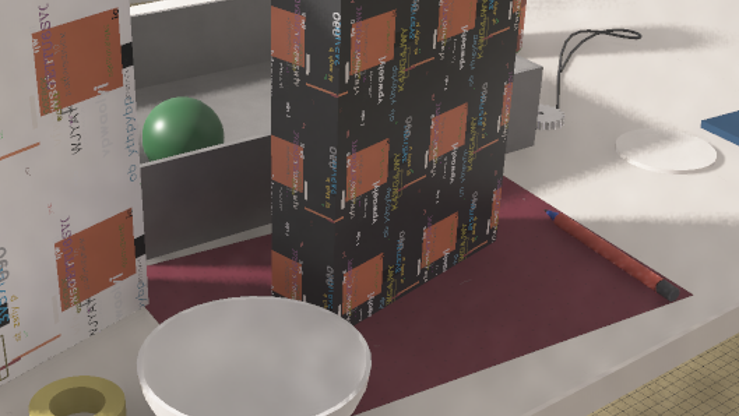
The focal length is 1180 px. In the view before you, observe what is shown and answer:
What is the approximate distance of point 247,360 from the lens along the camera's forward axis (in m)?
0.73

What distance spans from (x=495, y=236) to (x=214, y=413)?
0.973 ft

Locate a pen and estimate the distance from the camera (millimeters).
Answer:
[615, 256], 875 millimeters

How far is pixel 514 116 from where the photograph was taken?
3.402 feet

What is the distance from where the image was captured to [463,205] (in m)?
0.85

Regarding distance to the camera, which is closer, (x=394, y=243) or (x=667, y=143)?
(x=394, y=243)

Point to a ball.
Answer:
(180, 129)

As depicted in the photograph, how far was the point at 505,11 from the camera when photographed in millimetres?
807

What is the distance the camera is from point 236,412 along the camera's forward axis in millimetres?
698

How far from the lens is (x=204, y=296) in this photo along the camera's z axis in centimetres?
81.9

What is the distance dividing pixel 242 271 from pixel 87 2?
0.25 m

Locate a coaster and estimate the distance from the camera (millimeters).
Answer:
(665,151), 1058 millimeters

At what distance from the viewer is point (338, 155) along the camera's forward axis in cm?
71.7

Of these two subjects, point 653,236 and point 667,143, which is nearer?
point 653,236

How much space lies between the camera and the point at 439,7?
746 mm

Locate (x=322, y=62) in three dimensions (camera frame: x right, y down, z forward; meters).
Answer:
(-0.028, -0.085, 0.697)

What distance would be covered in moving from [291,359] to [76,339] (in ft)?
0.47

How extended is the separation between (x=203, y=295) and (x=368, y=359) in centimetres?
18.3

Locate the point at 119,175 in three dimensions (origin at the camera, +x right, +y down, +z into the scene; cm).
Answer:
(-15.8, -2.1, 74.5)
